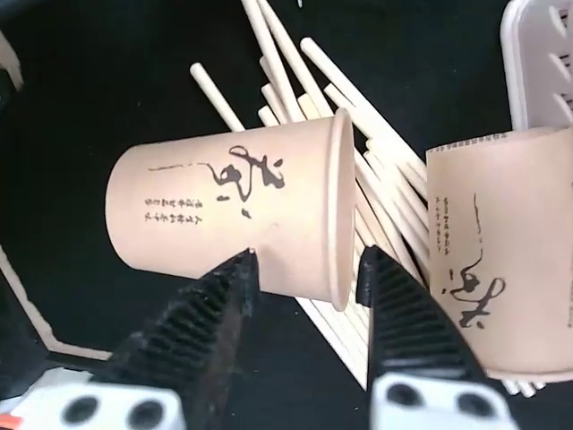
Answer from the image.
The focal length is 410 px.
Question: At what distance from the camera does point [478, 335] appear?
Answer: about 15.4 cm

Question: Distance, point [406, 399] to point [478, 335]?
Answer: about 9.3 cm

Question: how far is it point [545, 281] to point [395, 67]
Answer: about 10.4 cm

